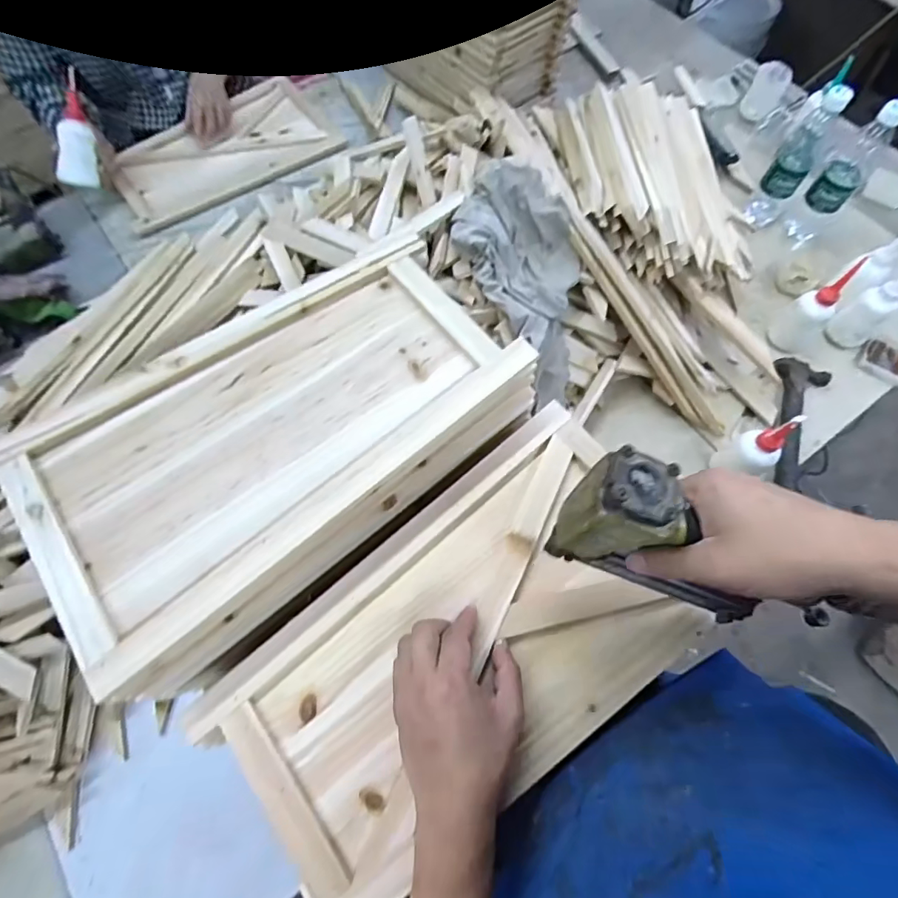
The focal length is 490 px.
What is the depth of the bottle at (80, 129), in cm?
85.4
